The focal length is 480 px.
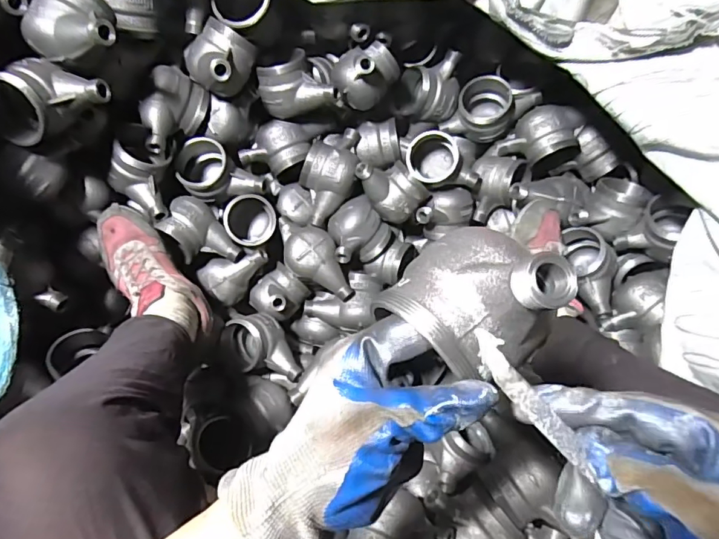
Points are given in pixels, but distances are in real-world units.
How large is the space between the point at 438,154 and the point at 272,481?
0.661 meters

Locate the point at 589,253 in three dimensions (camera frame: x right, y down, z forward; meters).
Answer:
(0.352, -0.025, 0.759)

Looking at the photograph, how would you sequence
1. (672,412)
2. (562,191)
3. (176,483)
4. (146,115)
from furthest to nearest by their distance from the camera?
(562,191), (146,115), (176,483), (672,412)

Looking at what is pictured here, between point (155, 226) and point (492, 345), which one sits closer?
point (492, 345)

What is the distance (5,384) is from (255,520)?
1.144ft

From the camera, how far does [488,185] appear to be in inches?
30.77

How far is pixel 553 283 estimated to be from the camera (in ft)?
0.736

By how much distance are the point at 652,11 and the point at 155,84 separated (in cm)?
62.3

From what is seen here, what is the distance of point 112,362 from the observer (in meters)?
0.403

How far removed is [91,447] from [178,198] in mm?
473

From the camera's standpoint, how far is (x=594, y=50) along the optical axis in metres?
0.586

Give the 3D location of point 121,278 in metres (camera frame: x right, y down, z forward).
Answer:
(-0.321, 0.013, 0.631)

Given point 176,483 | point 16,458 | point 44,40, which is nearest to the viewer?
point 16,458

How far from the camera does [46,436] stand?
0.273m

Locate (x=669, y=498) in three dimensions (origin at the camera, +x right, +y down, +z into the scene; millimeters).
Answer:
(126, 94, 203)

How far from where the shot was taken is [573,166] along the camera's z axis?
78.8 cm

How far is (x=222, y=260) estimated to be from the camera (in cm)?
72.6

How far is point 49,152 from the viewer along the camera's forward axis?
54.6 centimetres

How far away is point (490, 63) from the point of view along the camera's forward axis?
0.779m

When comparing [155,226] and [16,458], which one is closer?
[16,458]

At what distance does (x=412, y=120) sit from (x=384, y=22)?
0.161m

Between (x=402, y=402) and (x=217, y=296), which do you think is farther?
(x=217, y=296)

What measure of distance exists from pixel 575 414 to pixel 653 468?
0.036 metres
